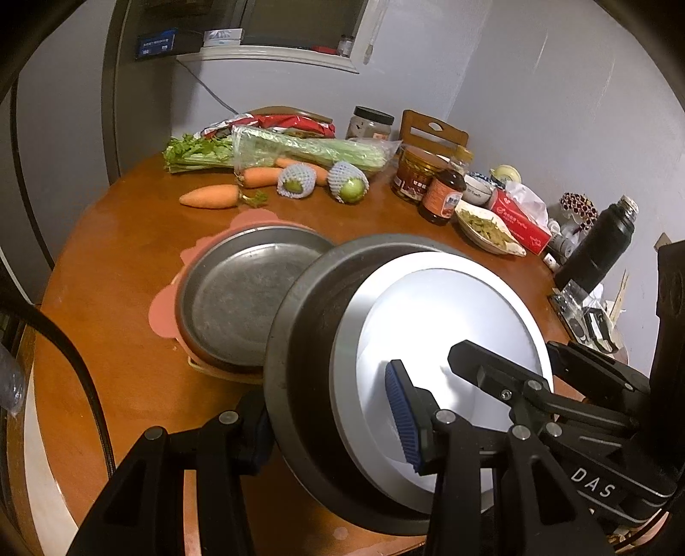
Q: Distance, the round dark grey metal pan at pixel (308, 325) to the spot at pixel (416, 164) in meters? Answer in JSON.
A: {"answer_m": 0.444}
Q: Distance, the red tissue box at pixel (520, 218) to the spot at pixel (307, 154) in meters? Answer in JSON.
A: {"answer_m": 0.499}
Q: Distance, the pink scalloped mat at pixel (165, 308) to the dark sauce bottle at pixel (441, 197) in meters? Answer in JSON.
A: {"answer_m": 0.430}
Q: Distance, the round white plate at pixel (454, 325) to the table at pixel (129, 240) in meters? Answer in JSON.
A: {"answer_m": 0.356}
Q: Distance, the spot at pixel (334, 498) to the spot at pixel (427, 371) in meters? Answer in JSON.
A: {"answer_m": 0.083}
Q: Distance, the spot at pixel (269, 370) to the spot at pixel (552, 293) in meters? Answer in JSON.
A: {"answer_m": 0.599}
